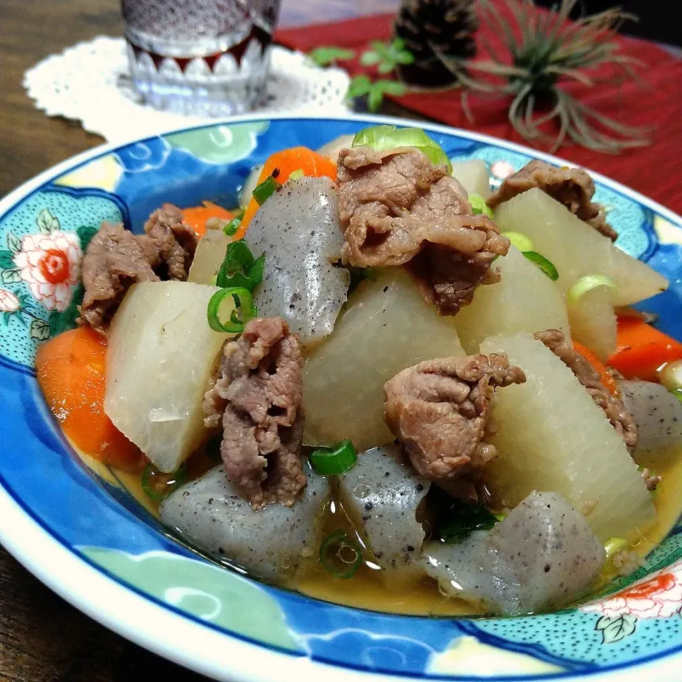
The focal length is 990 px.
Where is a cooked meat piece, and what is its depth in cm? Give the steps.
Location: (261, 413)
Endpoints: (258, 319), (263, 506)
Size in pixels = sqrt((263 - 258)**2 + (506 - 319)**2) = 187 px
True size ~ 4.7 cm
Depth = focal length * true size / size in pixels = 990 * 4.7 / 187 = 24.9 cm
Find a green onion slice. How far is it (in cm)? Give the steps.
Location: (402, 141)
Endpoints: (358, 132), (447, 155)
Size in pixels = sqrt((447 - 358)**2 + (155 - 132)**2) = 92 px
True size ~ 2.6 cm
Depth = focal length * true size / size in pixels = 990 * 2.6 / 92 = 28.0 cm
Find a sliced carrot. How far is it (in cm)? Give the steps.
Location: (84, 396)
Endpoints: (55, 337), (118, 467)
Size in pixels = sqrt((118 - 55)**2 + (467 - 337)**2) = 144 px
True size ~ 3.9 cm
Depth = focal length * true size / size in pixels = 990 * 3.9 / 144 = 26.8 cm
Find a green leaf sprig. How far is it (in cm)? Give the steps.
Location: (376, 65)
Endpoints: (308, 55), (404, 84)
Size in pixels = sqrt((404 - 308)**2 + (84 - 55)**2) = 100 px
True size ~ 4.6 cm
Depth = focal length * true size / size in pixels = 990 * 4.6 / 100 = 45.5 cm
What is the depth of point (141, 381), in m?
0.259
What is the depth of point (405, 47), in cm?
46.8
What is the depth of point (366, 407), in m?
0.261
